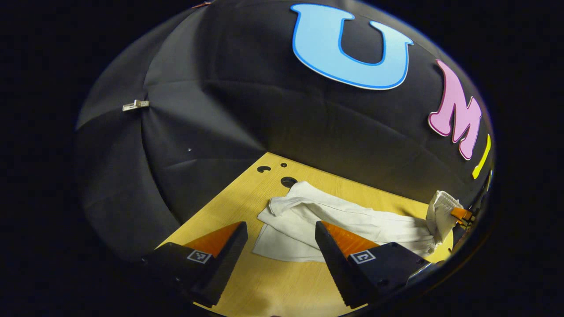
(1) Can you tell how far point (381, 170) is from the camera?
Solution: 35.4 cm
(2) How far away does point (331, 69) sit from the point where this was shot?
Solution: 20.9 cm
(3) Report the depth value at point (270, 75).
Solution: 28.5 cm
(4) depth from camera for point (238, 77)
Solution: 31.1 cm
